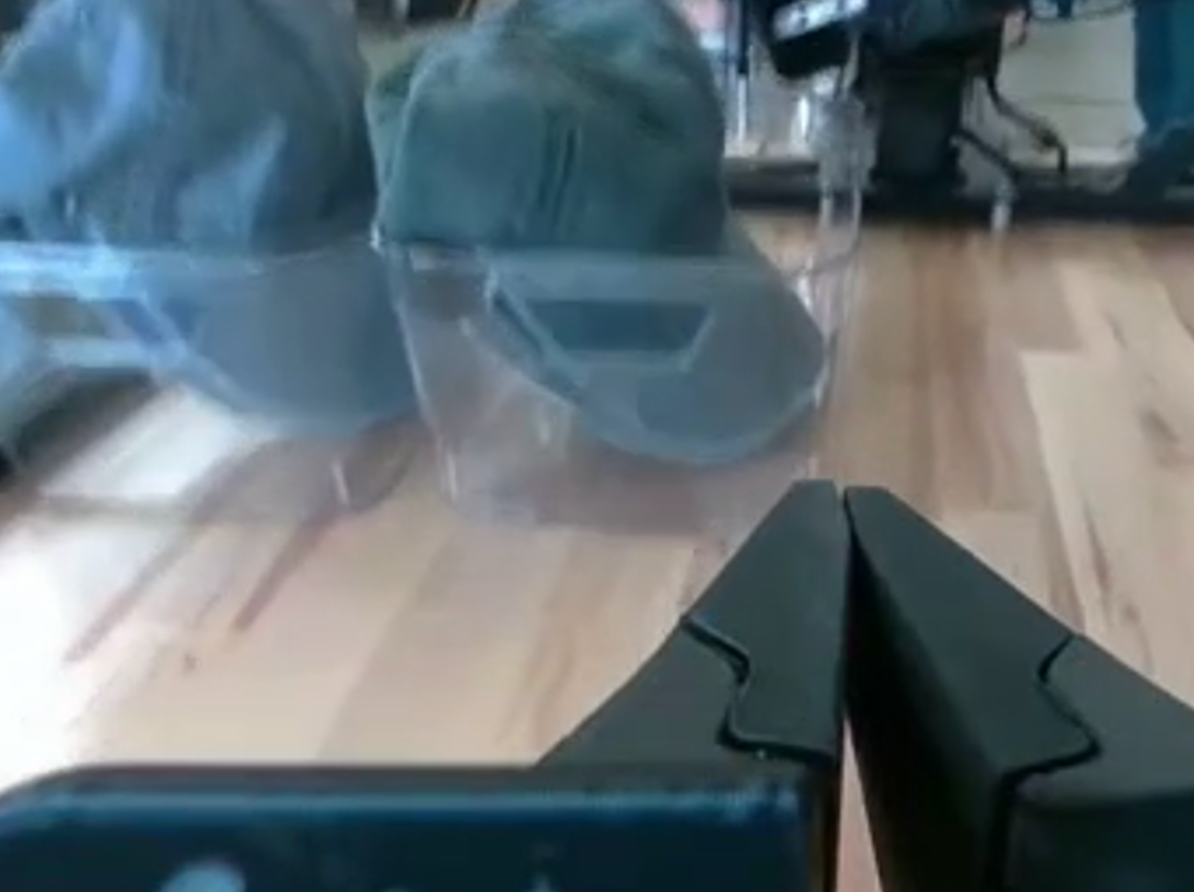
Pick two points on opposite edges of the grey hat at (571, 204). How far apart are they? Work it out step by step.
Real span ≈ 18.3 cm
Edge pixels: (480, 22), (701, 463)
Span in the image = sqrt((701 - 480)^2 + (463 - 22)^2) = 493 px
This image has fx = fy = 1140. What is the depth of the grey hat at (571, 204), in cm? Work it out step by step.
Depth = focal length * real span / span in the image = 1140 * 18.3 / 493 = 42.3 cm
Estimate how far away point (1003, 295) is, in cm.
57.8
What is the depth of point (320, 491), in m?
0.415
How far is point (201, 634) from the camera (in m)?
0.347
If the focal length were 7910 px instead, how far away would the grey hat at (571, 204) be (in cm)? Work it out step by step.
Depth = focal length * real span / span in the image = 7910 * 18.3 / 493 = 293.6 cm
